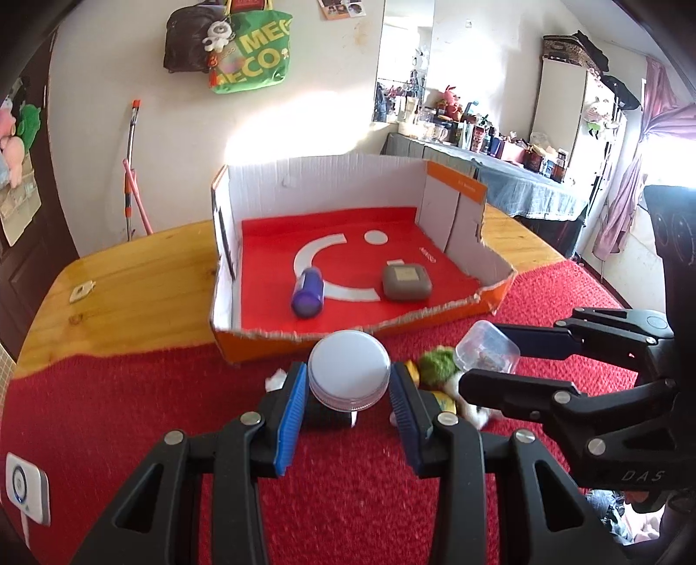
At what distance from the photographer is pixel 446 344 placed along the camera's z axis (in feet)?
0.742

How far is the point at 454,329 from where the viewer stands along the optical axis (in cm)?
23.9

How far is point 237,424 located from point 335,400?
0.046 metres

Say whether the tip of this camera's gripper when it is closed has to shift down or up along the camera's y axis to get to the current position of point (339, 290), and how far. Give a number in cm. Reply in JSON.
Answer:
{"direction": "up", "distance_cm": 4.6}

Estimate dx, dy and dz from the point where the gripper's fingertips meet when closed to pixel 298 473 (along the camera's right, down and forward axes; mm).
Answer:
(-31, 72, 9)

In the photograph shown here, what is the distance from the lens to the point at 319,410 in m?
0.157

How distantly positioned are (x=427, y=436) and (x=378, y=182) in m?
0.338

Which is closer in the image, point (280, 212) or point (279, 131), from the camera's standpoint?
point (280, 212)

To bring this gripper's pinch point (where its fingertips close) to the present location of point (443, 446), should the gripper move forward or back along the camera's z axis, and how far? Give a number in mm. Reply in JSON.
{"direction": "back", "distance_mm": 62}

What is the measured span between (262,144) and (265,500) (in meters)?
1.296

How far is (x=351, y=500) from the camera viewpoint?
129mm

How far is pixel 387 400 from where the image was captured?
0.183 m

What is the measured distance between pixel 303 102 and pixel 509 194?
97.6 cm

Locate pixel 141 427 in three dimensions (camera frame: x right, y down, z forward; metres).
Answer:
(-0.156, 0.095, 0.139)

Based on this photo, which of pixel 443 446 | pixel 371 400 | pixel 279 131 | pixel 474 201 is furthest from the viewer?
pixel 279 131

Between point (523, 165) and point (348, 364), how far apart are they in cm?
169.8

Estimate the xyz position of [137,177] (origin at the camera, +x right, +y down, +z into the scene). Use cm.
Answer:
(-99.8, -58.5, 86.3)

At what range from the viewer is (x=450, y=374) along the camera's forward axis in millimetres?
180

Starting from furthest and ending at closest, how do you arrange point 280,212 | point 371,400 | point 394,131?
point 394,131 → point 280,212 → point 371,400

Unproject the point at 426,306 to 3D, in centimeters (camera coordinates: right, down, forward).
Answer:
(7.6, 0.4, 25.2)

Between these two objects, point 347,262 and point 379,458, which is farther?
point 347,262

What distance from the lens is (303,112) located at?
0.996 m

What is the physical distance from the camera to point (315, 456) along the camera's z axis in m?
0.149

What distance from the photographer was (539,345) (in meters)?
0.118

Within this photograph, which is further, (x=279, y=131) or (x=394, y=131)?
(x=394, y=131)

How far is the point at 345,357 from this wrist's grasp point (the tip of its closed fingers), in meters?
0.014

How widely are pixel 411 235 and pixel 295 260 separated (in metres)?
0.169
